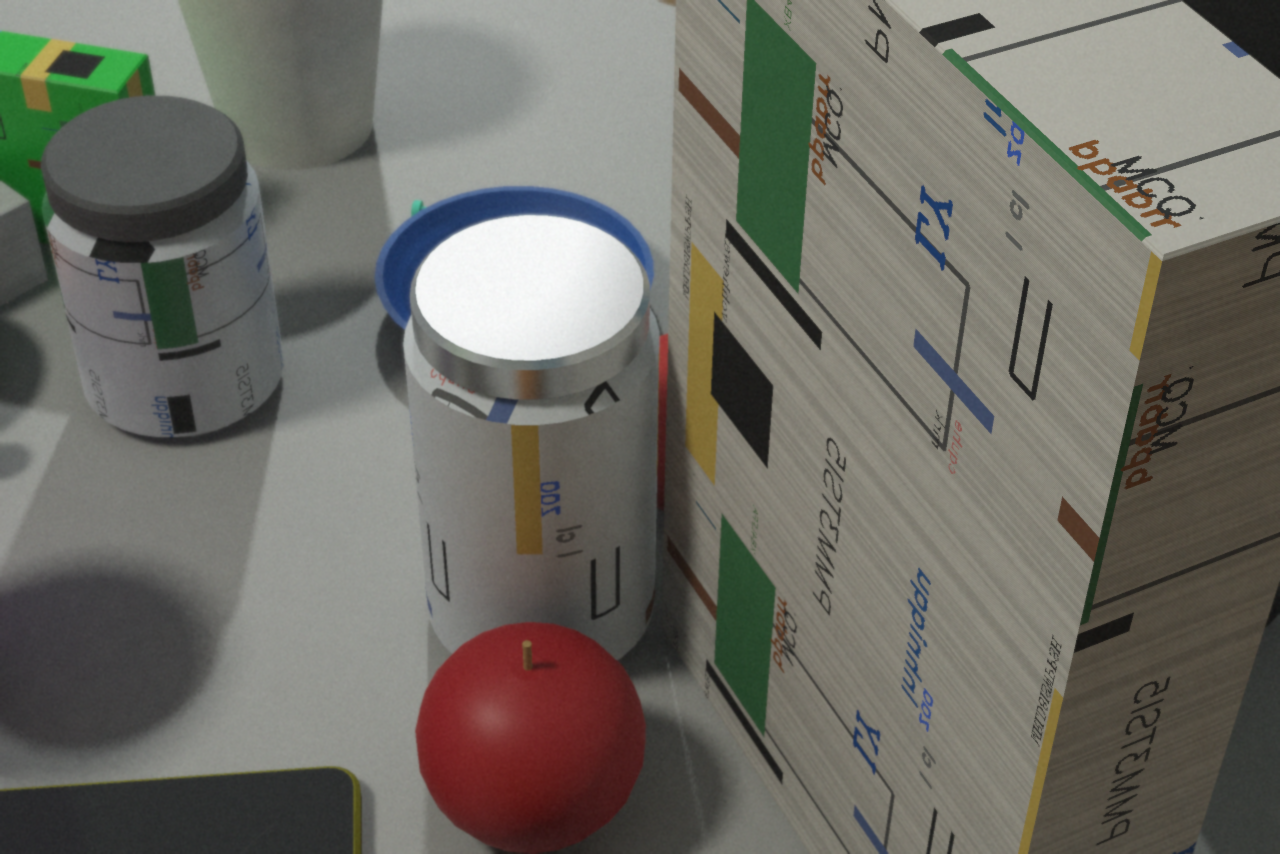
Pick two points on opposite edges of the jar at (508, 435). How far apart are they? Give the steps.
Actual size: about 7.3 cm
Edges: (412, 434), (657, 439)
Size in pixels = sqrt((657 - 412)^2 + (439 - 434)^2) = 245 px
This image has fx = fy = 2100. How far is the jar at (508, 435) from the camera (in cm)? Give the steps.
Distance = focal length * actual size / size in pixels = 2100 * 7.3 / 245 = 62.6 cm
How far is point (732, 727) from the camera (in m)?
0.659
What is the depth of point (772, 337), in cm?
53.9
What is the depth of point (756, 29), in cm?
49.4
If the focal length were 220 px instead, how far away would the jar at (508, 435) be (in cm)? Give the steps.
Distance = focal length * actual size / size in pixels = 220 * 7.3 / 245 = 6.6 cm
